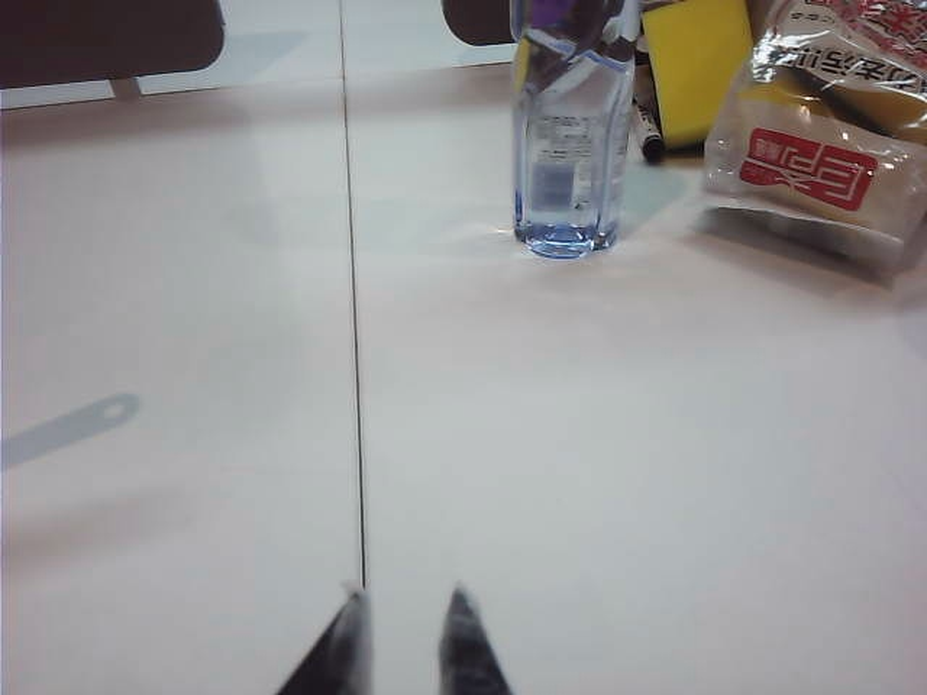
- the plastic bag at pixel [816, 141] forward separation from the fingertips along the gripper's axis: 28.4 centimeters
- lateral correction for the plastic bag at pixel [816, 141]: Right: 17.9 centimeters
